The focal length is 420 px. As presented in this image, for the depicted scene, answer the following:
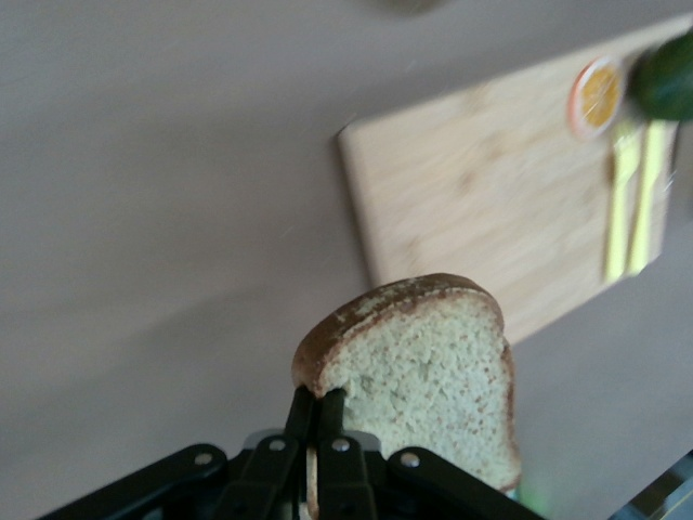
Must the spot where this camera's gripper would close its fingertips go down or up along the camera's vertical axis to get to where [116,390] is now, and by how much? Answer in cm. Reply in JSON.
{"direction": "down", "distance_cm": 2.1}

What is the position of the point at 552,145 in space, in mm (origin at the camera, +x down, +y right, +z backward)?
(-93, 162, -332)

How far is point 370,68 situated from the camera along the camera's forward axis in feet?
0.866

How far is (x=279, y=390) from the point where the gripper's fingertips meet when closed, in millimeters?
159

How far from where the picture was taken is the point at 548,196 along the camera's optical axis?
1.148 feet

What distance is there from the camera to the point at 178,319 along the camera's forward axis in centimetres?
26.3

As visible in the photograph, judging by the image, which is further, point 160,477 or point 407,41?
point 407,41

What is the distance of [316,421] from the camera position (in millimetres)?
144

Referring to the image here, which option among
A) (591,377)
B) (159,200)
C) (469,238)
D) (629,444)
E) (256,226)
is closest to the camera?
(159,200)

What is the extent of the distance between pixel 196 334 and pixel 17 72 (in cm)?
16.6

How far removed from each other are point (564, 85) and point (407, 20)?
139 mm

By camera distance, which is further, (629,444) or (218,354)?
(629,444)

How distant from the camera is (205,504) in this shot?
0.347 ft

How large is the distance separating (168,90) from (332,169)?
0.347 ft

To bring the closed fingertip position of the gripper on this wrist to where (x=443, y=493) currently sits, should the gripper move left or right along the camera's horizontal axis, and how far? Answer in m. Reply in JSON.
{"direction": "right", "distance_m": 0.033}

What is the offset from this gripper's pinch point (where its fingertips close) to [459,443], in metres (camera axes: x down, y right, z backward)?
(0.025, 0.062, -0.030)

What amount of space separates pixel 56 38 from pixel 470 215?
0.888 ft

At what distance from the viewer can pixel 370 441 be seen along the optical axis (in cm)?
13.1

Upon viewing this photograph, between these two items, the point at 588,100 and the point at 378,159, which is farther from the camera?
the point at 588,100

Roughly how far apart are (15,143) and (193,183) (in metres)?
0.083

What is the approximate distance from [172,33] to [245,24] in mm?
38

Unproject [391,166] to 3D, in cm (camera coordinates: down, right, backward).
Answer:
(-6.4, 2.8, -27.9)

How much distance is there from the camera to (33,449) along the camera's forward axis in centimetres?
25.1

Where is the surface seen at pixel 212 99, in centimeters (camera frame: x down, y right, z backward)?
(-9.0, -7.6, -23.2)

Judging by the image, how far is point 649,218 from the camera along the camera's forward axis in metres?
0.423

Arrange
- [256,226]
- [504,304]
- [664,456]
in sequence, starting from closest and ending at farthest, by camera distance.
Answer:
[256,226]
[504,304]
[664,456]

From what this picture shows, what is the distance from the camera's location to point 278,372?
0.308 meters
